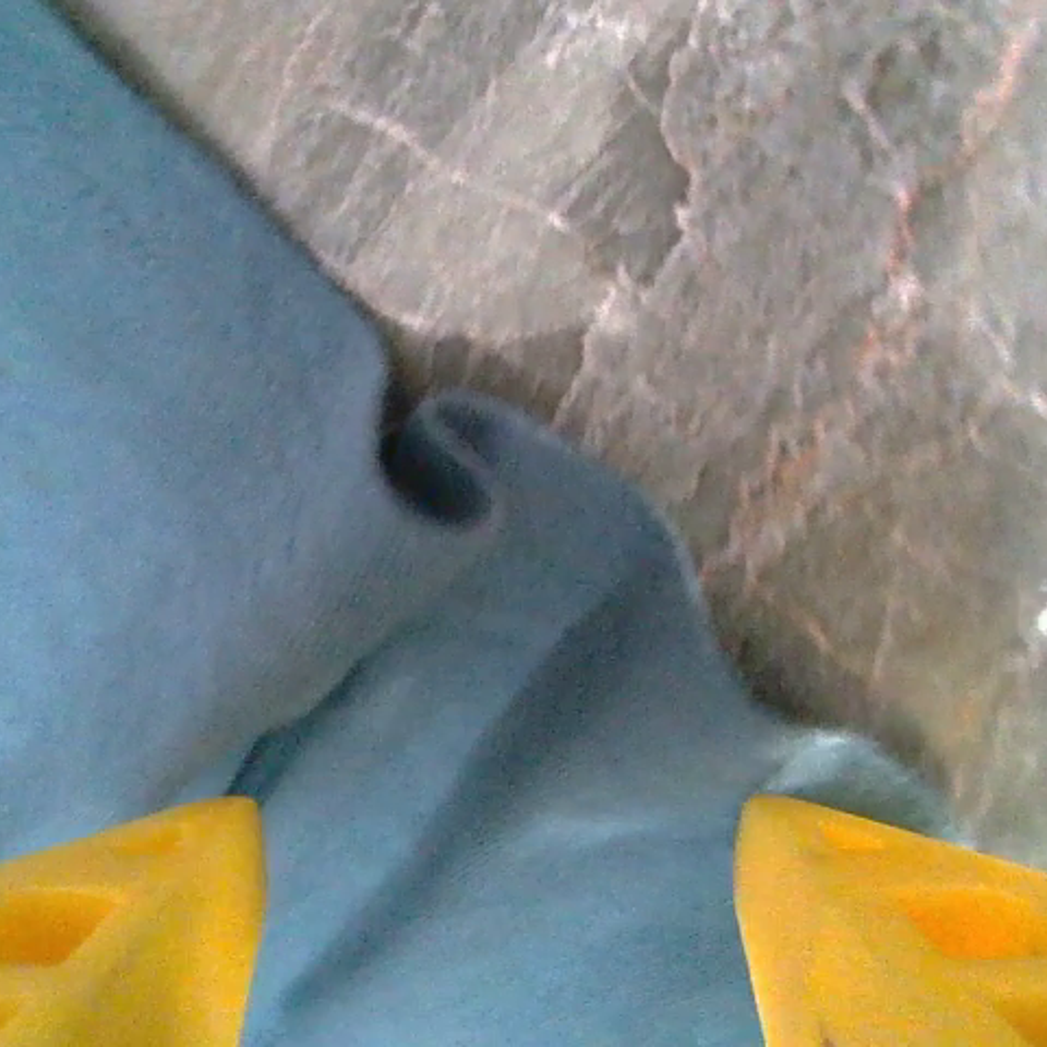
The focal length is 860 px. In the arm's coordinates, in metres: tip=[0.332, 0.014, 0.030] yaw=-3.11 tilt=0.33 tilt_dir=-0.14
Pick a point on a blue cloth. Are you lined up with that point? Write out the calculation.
Blue cloth: pixel (107, 535)
Where the gripper would land: (524, 785)
Gap right in the picture ≈ -0.056 m
Gap up in the picture ≈ 0.024 m
Picture right, in the arm's axes = (cos(yaw), sin(yaw)) = (cos(-3.11), sin(-3.11)) = (-1.000, -0.032)
Picture up, in the arm's axes = (-sin(yaw), cos(yaw)) = (0.032, -1.000)
Move = gap right * picture right + gap up * picture up = -0.056 * (-1.000, -0.032) + 0.024 * (0.032, -1.000) = (0.057, -0.022) m
New position = tip + move = (0.332, 0.014) + (0.057, -0.022) = (0.389, -0.008) m
Distance to move = sqrt(0.057^2 + (-0.022)^2) = 0.061 m
Lined up (within 0.02 m)? 0.061 >= 0.02, so no
